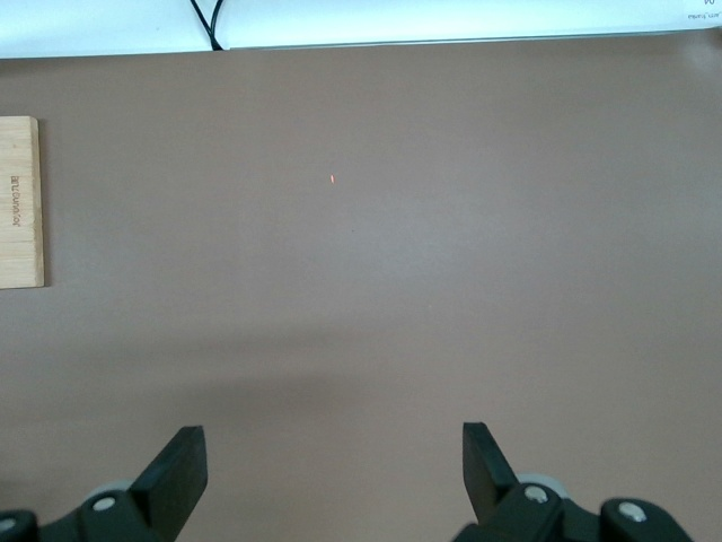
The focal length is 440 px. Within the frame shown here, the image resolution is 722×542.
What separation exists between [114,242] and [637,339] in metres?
0.773

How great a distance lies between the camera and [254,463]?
0.618 m

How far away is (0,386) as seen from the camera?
0.609m

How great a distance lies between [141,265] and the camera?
2.031 feet

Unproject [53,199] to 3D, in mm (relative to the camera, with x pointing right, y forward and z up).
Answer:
(-442, 617, 105)

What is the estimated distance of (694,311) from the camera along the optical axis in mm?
641

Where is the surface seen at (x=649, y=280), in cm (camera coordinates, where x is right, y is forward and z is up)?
(42.2, 64.0, -1.2)

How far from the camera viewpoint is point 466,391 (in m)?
0.629

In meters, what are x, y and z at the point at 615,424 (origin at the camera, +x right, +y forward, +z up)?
(0.369, 0.634, -0.221)

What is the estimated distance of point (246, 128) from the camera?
2.059 ft

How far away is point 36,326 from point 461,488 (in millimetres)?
648

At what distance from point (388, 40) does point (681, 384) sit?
0.665m

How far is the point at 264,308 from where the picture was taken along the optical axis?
0.623 metres

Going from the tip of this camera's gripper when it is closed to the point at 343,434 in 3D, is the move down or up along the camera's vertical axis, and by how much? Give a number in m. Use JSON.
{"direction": "down", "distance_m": 0.171}

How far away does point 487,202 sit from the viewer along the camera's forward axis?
635 mm

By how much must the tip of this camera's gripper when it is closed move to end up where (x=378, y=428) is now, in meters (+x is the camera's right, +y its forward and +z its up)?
(0.032, 0.460, -0.163)

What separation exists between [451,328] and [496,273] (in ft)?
0.336

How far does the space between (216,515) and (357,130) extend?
1.921ft

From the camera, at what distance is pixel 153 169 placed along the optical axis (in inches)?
24.50

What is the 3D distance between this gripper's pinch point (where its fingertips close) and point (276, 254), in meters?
0.482

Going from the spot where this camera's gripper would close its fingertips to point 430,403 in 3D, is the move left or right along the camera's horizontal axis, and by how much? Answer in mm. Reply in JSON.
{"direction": "right", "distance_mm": 107}

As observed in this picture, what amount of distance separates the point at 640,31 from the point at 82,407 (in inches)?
38.56
